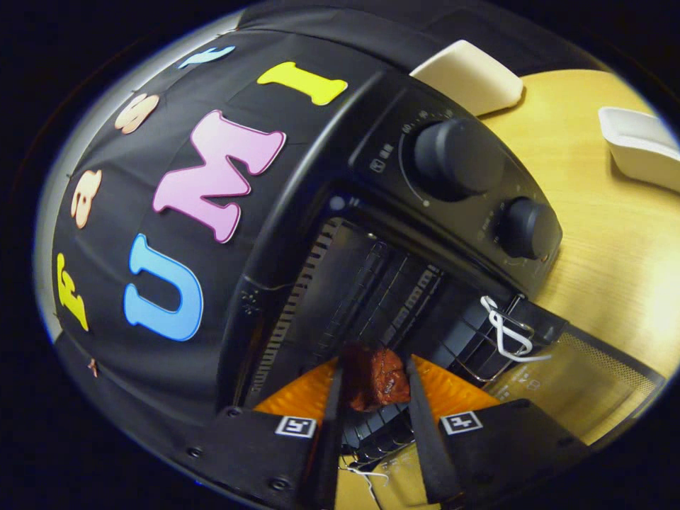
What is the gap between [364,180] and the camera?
0.235ft

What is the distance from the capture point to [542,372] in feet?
0.296

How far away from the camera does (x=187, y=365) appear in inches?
22.05

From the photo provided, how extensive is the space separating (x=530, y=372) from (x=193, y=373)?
0.865m

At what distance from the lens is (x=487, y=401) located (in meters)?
0.062

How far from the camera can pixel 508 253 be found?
0.097 m

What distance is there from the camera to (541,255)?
8.8 centimetres

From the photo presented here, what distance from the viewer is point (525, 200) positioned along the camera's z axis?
86 millimetres

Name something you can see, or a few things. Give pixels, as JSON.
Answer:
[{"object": "toaster oven", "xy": [365, 234]}, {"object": "food", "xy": [372, 377]}, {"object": "wooden table", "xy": [620, 248]}]

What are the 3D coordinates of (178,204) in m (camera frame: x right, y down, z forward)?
(-0.475, -0.171, 0.536)

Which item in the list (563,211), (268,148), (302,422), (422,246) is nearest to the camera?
(302,422)

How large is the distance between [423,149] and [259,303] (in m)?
0.085

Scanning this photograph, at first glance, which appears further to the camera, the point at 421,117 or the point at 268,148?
the point at 268,148

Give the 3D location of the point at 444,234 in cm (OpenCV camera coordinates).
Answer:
(4.1, -1.0, 8.5)

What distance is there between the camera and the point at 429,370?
4.16 inches

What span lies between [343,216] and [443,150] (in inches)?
1.68

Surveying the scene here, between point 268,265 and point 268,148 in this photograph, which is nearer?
point 268,265

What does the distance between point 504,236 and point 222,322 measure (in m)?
0.709
